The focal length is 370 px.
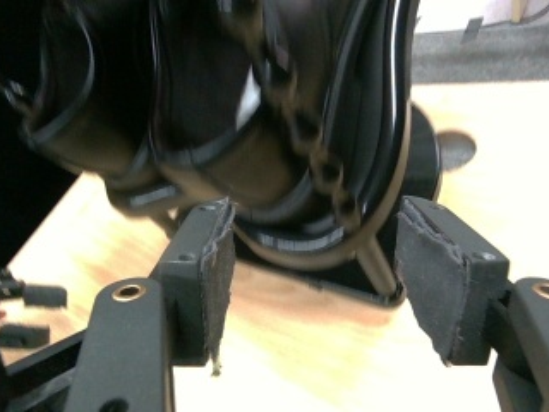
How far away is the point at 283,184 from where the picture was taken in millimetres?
195

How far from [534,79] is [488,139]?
106.6 centimetres

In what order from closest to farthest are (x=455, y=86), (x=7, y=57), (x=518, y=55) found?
(x=455, y=86) → (x=7, y=57) → (x=518, y=55)

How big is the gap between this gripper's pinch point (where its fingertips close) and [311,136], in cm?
6.5

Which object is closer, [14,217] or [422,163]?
[422,163]

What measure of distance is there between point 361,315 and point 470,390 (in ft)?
0.279

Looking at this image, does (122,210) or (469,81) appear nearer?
(122,210)

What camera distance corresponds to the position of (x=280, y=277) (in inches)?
13.14

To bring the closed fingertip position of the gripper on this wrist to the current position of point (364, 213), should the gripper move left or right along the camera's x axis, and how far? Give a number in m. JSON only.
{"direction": "right", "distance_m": 0.036}

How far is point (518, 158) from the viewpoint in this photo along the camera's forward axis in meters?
0.295

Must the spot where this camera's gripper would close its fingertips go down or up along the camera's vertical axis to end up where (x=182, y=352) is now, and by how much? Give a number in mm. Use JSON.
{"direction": "down", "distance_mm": 23}

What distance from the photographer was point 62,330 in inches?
16.81

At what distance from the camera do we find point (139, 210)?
1.013 ft

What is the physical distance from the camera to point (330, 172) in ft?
0.583

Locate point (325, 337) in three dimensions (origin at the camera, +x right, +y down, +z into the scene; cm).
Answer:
(3.9, 10.0, 28.4)

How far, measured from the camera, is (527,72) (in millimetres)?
1147

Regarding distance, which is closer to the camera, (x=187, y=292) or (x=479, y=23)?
(x=187, y=292)

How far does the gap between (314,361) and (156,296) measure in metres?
0.239

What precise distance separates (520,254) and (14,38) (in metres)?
1.281

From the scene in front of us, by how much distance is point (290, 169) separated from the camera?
19.0 cm

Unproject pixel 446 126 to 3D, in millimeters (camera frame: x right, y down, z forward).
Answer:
(163, -75, 346)

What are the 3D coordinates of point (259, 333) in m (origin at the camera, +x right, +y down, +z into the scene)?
(-0.012, 0.107, 0.311)

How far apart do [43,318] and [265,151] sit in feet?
1.386

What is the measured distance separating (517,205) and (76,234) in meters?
0.530

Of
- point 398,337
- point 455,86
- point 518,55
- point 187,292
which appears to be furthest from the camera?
point 518,55

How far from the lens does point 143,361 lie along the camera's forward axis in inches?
2.10

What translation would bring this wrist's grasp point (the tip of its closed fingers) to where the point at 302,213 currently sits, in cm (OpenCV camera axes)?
(0.4, -0.2, 9.5)
